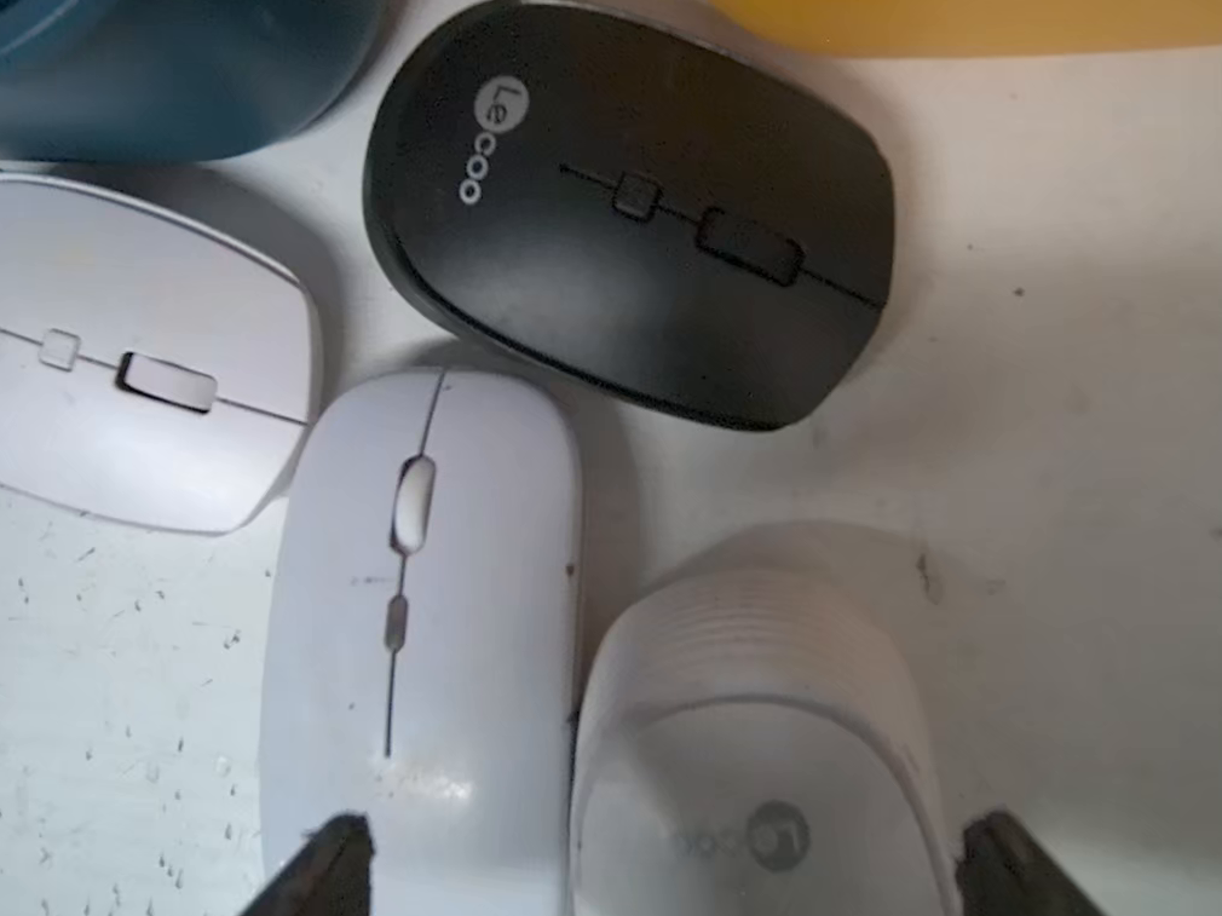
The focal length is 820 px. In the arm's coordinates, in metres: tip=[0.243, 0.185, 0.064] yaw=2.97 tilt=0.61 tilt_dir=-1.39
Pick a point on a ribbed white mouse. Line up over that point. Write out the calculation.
Ribbed white mouse: pixel (759, 808)
Where the gripper would land: (712, 785)
Error right in the picture ~ 0.007 m
Error up in the picture ~ -0.002 m
Picture right, in the arm's axes = (cos(yaw), sin(yaw)) = (cos(2.97), sin(2.97)) = (-0.985, 0.171)
Picture up, in the arm's axes = (-sin(yaw), cos(yaw)) = (-0.171, -0.985)
Move = error right * picture right + error up * picture up = 0.007 * (-0.985, 0.171) + (-0.002) * (-0.171, -0.985) = (-0.007, 0.003) m
Target = tip + move = (0.243, 0.185) + (-0.007, 0.003) = (0.236, 0.188) m
Distance to move = sqrt((-0.007)**2 + 0.003**2) = 0.008 m
Lined up already (within 0.02 m)? 0.008 < 0.02, so yes
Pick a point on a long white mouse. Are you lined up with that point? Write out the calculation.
Long white mouse: pixel (419, 658)
Where the gripper would land: (712, 785)
Error right in the picture ~ -0.050 m
Error up in the picture ~ 0.014 m
Picture right, in the arm's axes = (cos(yaw), sin(yaw)) = (cos(2.97), sin(2.97)) = (-0.985, 0.171)
Picture up, in the arm's axes = (-sin(yaw), cos(yaw)) = (-0.171, -0.985)
Move = error right * picture right + error up * picture up = -0.050 * (-0.985, 0.171) + 0.014 * (-0.171, -0.985) = (0.047, -0.022) m
Target = tip + move = (0.243, 0.185) + (0.047, -0.022) = (0.290, 0.163) m
Distance to move = sqrt(0.047**2 + (-0.022)**2) = 0.052 m
Lined up (within 0.02 m)? 0.052 >= 0.02, so no
